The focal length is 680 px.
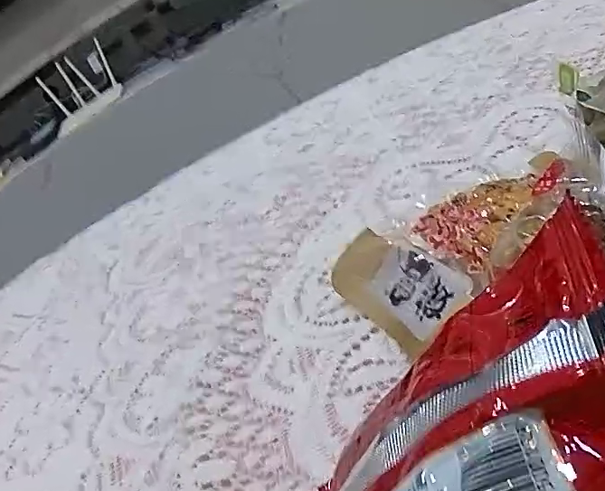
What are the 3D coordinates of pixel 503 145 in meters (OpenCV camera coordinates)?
(0.100, -0.054, 0.336)

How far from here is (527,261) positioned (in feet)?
0.475

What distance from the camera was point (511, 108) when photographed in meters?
0.366

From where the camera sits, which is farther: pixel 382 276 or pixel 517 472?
pixel 382 276

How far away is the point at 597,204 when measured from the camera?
0.606 ft

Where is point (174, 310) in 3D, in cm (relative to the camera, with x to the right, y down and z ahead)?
(-7.0, 3.3, 36.4)

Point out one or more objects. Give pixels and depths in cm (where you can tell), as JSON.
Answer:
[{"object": "lace-covered table", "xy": [123, 369]}, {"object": "red snack bag", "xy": [512, 432], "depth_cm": 11.3}, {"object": "grey counter", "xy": [259, 52], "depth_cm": 161.5}]

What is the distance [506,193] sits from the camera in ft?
0.843

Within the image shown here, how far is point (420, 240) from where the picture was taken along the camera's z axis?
267 millimetres

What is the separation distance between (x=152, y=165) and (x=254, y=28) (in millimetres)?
422

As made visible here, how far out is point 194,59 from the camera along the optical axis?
160.3cm

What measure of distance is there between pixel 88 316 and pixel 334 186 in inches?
6.94

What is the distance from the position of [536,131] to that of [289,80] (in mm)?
1381

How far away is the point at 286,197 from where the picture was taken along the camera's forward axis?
15.95 inches

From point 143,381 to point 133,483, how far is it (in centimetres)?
6.5

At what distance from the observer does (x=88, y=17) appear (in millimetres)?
1759

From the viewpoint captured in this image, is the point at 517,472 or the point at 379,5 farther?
the point at 379,5

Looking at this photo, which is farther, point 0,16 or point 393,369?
point 0,16
